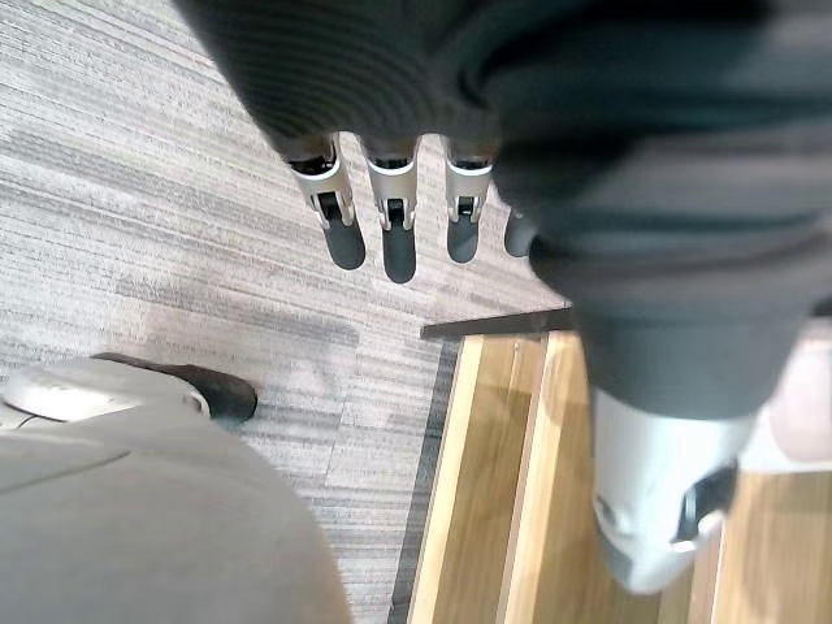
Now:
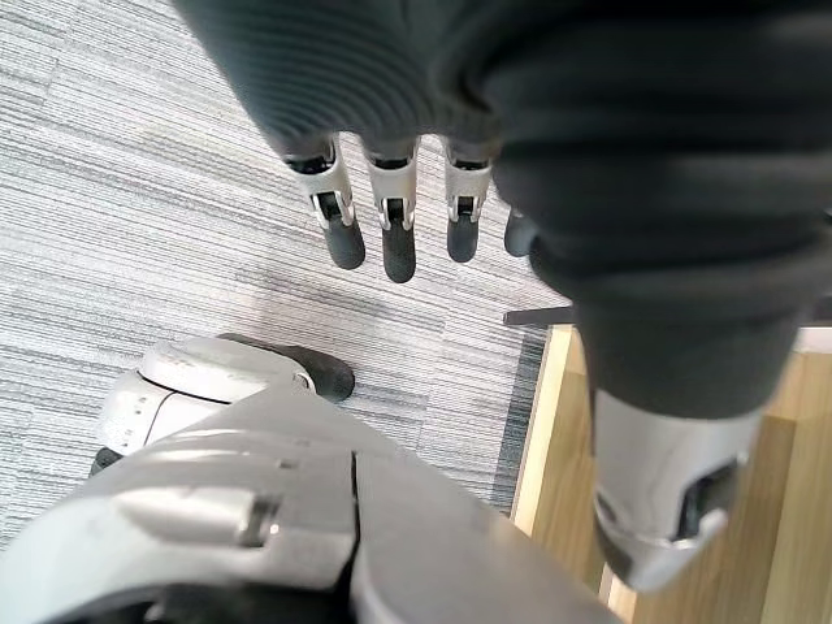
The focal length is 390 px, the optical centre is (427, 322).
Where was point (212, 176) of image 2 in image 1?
[92, 179]
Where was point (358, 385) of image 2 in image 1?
[261, 405]
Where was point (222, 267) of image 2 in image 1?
[101, 278]
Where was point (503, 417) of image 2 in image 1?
[421, 433]
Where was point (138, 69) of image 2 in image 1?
[8, 63]
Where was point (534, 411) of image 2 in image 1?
[447, 425]
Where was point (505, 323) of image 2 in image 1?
[422, 336]
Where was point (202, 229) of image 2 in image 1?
[77, 236]
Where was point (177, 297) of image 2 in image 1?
[45, 311]
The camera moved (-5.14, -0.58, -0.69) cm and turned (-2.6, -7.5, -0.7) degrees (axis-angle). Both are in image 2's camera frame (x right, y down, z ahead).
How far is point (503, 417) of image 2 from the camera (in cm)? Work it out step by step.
Match in image 1: (421, 433)
Lens distortion: small
Without the rotation = (421, 433) rotated by (2.6, 7.5, 0.7) degrees = (471, 415)
Disparity in x = 471 - 503 = -32 px
Pixels from centre = 471 - 427 = 44 px
Depth = (focal length · move right - pixels from centre · move ahead) / disparity = (390 · (-5.14) - 44 · (-0.69)) / (-32) = (-2004.6 - (-30.36)) / (-32) = -1974.24 / (-32) = 61.7 cm
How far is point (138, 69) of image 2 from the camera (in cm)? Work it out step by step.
Match in image 1: (8, 63)
Lens distortion: too large to triangulate
Depth by eye ≈ 45.7 cm
